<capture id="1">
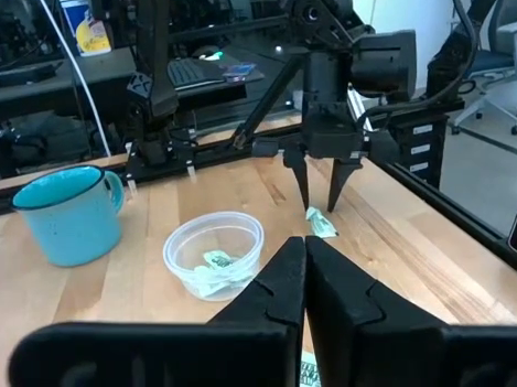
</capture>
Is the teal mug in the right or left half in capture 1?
Left.

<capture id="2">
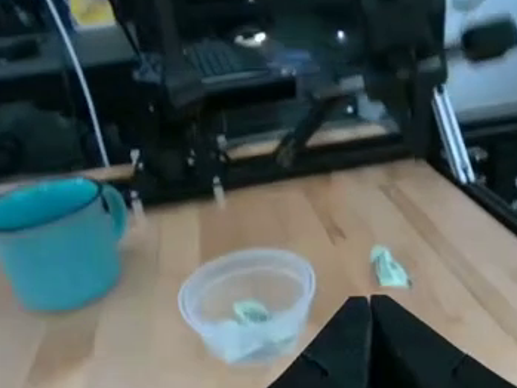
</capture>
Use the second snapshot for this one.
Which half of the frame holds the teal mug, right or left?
Left.

